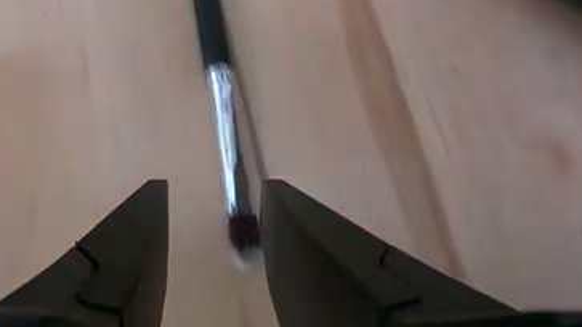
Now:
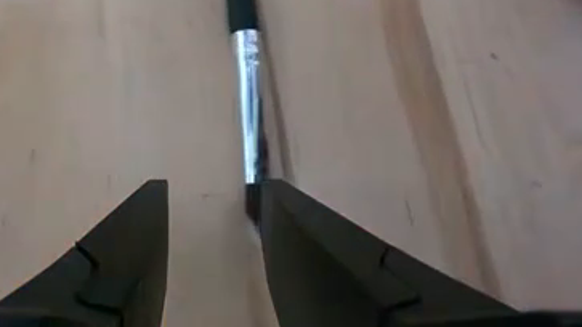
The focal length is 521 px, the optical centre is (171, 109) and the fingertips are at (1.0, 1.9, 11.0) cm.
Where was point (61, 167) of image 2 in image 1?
[58, 209]
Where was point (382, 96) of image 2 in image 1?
[351, 118]
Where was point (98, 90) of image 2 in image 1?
[86, 134]
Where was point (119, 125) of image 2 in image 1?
[108, 165]
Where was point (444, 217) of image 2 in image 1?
[415, 224]
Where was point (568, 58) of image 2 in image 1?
[524, 68]
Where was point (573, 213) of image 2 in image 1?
[535, 215]
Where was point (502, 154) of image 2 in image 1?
[466, 163]
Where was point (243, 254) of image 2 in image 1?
[230, 275]
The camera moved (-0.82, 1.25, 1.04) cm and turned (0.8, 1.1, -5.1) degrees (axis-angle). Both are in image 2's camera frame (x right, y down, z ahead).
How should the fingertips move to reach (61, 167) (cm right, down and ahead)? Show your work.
Same point in image 1: (58, 209)
Lens distortion: small
Corrected for the turn = (58, 209) rotated by (-0.8, -1.1, 5.1) degrees = (38, 206)
Disparity in y = 206 - 167 = 39 px
Pixels from centre = 206 - 109 = 97 px
Depth = (focal length · move down - pixels from centre · move ahead) / disparity = (521 · 1.25 - 97 · 1.04) / 39 = (651.25 - 100.88) / 39 = 550.37 / 39 = 14.1 cm
Right of the camera = (x - centre x) · depth / focal length = (61 - 171) · 14.1 / 521 = -3.0 cm
Down from the camera = (y - centre y) · depth / focal length = (167 - 109) · 14.1 / 521 = 1.6 cm
From the fingertips = (right, down, depth) - fingertips = (-3.0, 1.6, 14.1) - (1.0, 1.9, 11.0) = (-4.0, -0.3, 3.1) cm
If I closed now, would that point be between the fingertips? no
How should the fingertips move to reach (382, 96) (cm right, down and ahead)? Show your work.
Same point in image 1: (351, 118)
Lens distortion: small
Corrected for the turn = (351, 118) rotated by (-0.8, -1.1, 5.1) degrees = (338, 141)
Disparity in y = 141 - 96 = 45 px
Pixels from centre = 141 - 109 = 32 px
Depth = (focal length · move down - pixels from centre · move ahead) / disparity = (521 · 1.25 - 32 · 1.04) / 45 = (651.25 - 33.28) / 45 = 617.97 / 45 = 13.7 cm
Right of the camera = (x - centre x) · depth / focal length = (382 - 171) · 13.7 / 521 = 5.5 cm
Down from the camera = (y - centre y) · depth / focal length = (96 - 109) · 13.7 / 521 = -0.3 cm
From the fingertips = (right, down, depth) - fingertips = (5.5, -0.3, 13.7) - (1.0, 1.9, 11.0) = (4.5, -2.2, 2.7) cm
If I closed now, would that point be between the fingertips? no
